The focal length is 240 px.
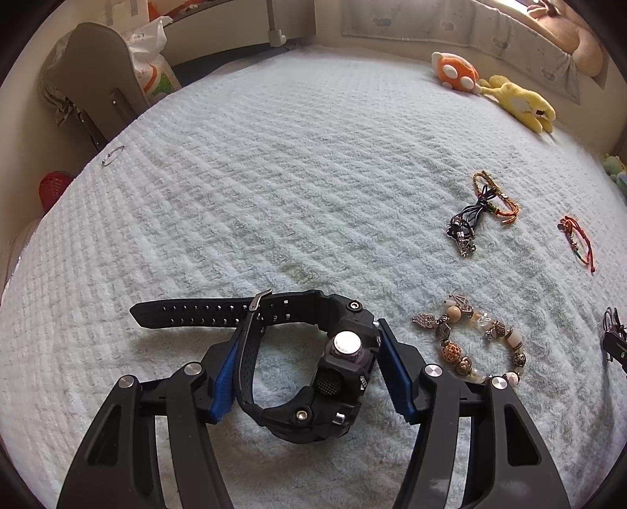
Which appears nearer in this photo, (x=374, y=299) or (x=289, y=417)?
(x=289, y=417)

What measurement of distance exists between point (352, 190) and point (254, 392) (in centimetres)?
15.9

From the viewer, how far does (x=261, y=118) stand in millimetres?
268

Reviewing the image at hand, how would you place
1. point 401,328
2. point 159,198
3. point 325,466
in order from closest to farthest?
point 325,466
point 401,328
point 159,198

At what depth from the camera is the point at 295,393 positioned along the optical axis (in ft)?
0.352

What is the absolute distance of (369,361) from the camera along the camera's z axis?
82mm

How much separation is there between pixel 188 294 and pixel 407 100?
41.0 cm

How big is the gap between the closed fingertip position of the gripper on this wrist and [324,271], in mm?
34

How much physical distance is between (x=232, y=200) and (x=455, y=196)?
0.624ft

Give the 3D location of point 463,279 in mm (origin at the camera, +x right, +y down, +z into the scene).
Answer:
(100, 12, 139)

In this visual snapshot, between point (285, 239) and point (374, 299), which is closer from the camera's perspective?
point (374, 299)

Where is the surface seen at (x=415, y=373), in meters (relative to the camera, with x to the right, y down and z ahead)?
(0.037, 0.041, 0.076)

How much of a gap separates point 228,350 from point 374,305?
84 mm

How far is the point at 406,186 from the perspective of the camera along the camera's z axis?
186 mm

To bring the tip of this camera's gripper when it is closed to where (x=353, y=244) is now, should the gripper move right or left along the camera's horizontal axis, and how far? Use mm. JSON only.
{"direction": "right", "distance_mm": 26}

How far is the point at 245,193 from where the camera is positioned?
0.609ft

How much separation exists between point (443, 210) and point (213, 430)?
0.218m

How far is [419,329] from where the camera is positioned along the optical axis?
12.4 centimetres

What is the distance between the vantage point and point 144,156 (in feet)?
0.803

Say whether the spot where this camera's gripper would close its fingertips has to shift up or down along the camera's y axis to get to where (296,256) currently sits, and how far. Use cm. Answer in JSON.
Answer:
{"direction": "up", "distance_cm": 3.8}

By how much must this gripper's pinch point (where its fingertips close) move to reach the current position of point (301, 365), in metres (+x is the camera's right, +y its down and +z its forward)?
(-0.006, 0.018, -0.015)

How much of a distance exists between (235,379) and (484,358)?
136mm

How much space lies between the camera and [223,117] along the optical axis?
27.9 centimetres

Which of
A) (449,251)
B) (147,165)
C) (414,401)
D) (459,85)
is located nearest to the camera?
(414,401)

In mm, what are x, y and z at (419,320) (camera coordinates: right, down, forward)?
(60, 34, 126)

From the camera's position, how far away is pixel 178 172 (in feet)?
0.691

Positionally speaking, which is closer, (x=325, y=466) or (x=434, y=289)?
(x=325, y=466)
